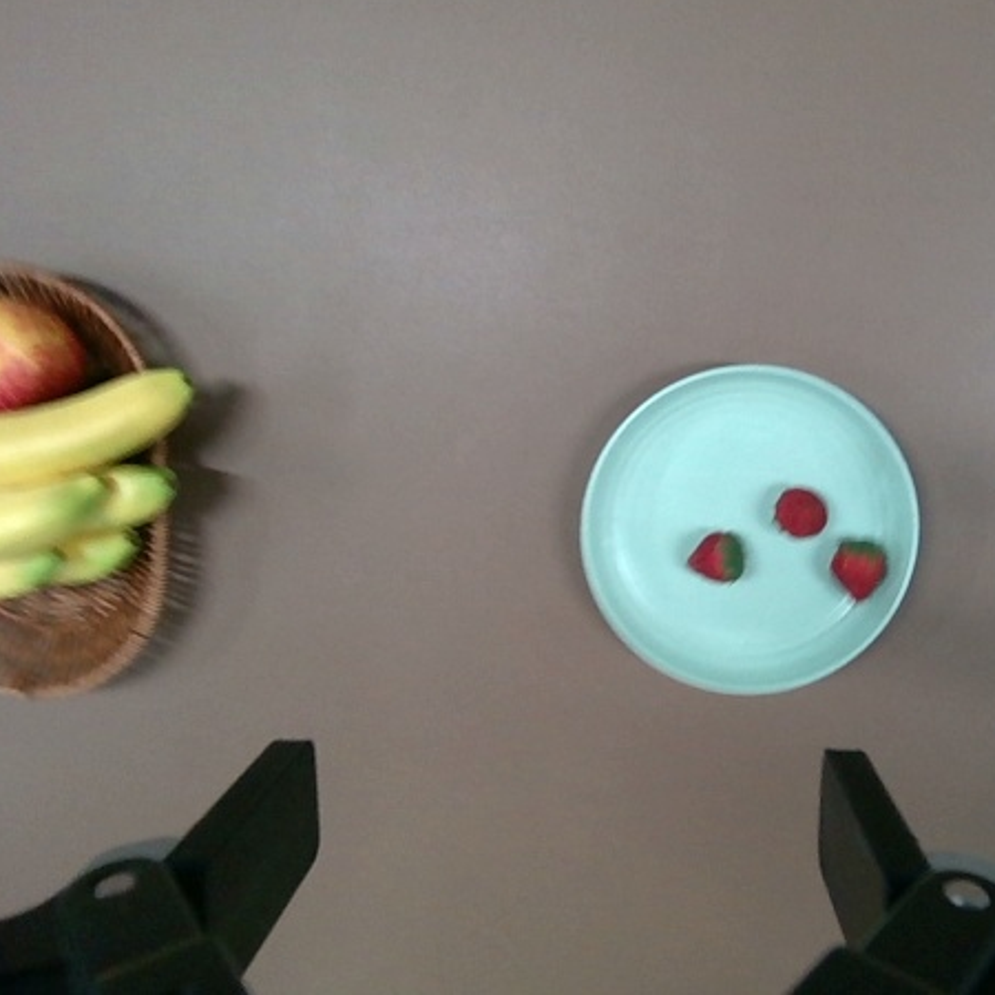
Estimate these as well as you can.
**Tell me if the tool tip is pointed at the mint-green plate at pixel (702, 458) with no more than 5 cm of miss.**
No

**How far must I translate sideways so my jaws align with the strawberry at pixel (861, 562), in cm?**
14.6 to the right

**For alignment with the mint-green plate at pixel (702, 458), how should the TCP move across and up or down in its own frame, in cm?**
5.7 to the right / 4.0 up

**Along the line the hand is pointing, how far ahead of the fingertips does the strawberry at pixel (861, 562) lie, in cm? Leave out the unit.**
32.8

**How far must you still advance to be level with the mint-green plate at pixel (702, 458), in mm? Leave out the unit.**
367

